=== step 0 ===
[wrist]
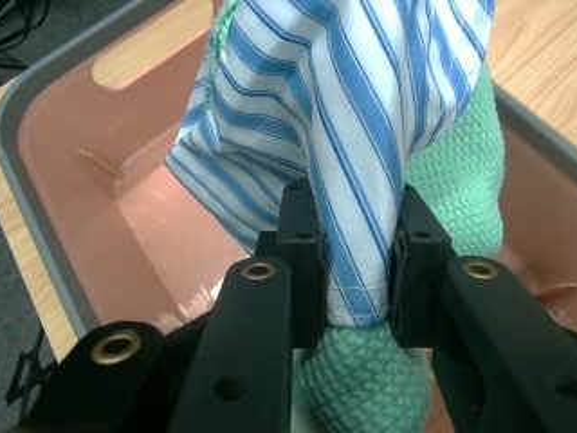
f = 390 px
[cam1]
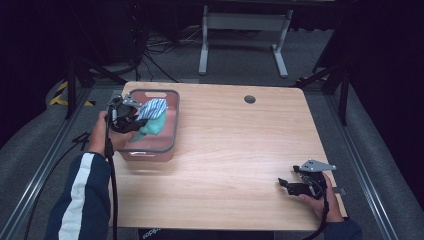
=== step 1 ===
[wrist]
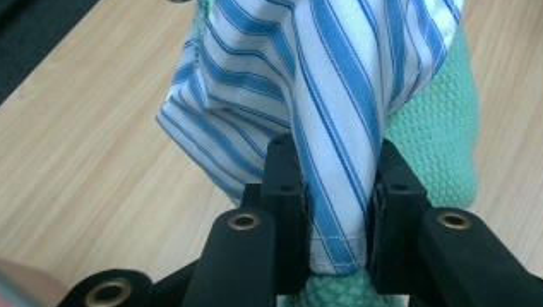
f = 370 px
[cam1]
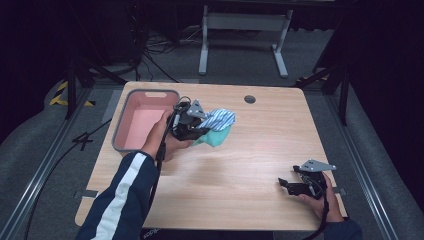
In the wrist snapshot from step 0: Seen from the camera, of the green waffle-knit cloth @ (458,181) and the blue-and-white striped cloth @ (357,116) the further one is the green waffle-knit cloth.
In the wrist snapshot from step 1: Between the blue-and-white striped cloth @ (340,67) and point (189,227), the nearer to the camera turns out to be the blue-and-white striped cloth @ (340,67).
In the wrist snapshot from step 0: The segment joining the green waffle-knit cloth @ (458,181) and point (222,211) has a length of 8 centimetres.
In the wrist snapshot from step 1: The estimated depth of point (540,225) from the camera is 23 centimetres.
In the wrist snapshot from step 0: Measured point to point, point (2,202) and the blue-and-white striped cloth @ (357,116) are 31 centimetres apart.
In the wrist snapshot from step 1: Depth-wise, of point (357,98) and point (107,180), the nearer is point (357,98).
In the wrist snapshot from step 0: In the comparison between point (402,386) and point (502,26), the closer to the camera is point (402,386).
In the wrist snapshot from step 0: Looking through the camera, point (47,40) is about 135 centimetres away.
